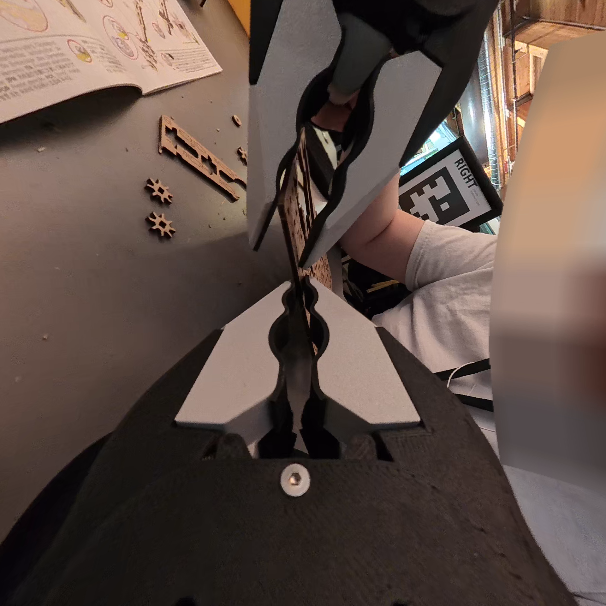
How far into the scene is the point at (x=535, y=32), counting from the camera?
392.7 cm
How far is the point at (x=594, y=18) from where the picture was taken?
319.5 cm
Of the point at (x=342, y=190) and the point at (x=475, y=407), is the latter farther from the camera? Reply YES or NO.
YES
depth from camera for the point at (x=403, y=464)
5.6 cm
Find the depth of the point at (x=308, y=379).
21.6 cm
